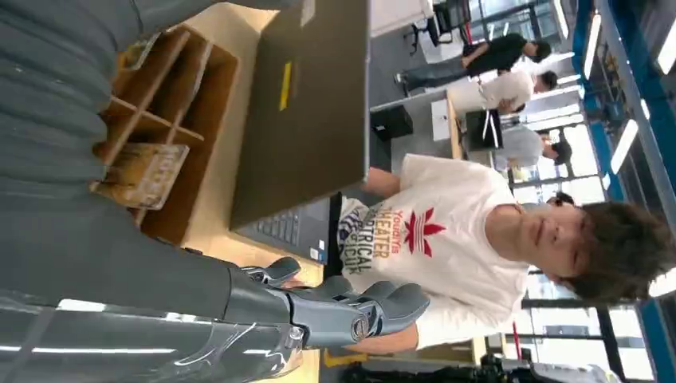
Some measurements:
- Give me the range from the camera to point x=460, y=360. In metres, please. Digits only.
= 2.165
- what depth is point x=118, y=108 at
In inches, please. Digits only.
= 10.0
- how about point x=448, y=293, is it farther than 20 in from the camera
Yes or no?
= yes
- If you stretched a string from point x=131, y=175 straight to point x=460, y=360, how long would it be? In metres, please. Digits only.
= 2.379
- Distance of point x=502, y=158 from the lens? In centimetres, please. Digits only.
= 292.0
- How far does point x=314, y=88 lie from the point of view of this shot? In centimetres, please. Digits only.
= 39.0
